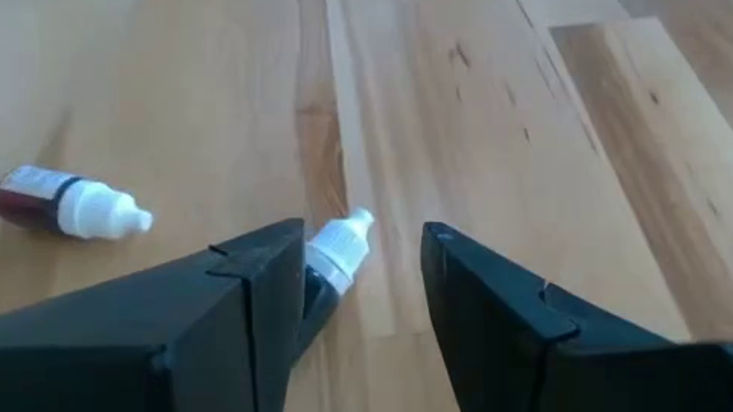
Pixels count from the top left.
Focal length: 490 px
If the arm picks up the white cap located at <338, 248> and sets it down on the bottle located at <55, 201>, is its sideways motion in the image rightward? no
If the white cap located at <338, 248> were knocked directly away from the bottle located at <55, 201>, would it slide toward the right or left edge of the picture? right
